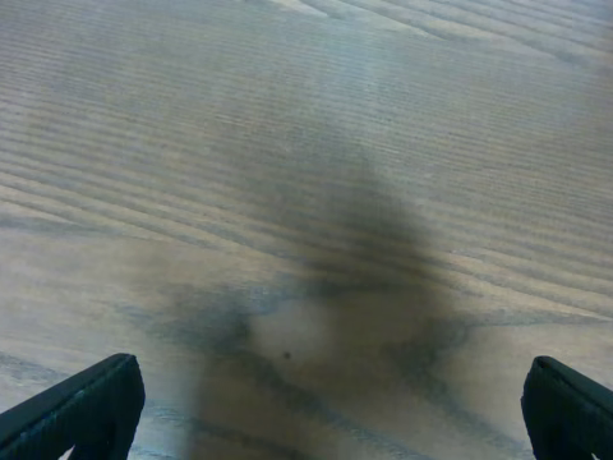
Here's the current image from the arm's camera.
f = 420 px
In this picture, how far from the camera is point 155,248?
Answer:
~20.5 centimetres
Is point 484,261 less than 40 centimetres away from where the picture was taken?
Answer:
Yes
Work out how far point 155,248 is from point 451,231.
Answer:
~14.9 centimetres
